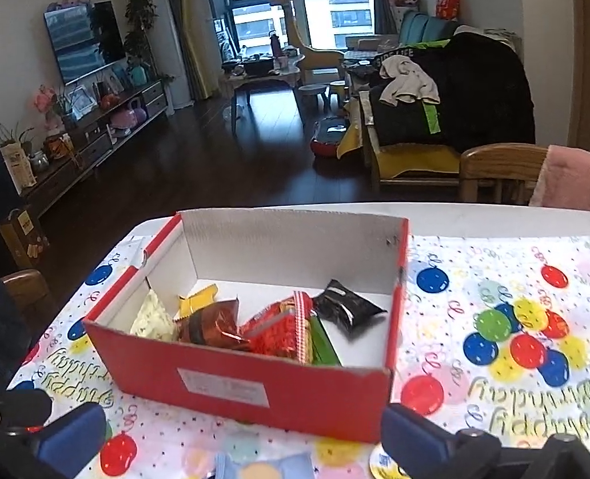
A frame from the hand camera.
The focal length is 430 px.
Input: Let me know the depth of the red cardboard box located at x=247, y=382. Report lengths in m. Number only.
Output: 0.33
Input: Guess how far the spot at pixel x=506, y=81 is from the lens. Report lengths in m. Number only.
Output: 1.73
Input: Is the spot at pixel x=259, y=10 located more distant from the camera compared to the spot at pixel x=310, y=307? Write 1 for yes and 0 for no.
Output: 1
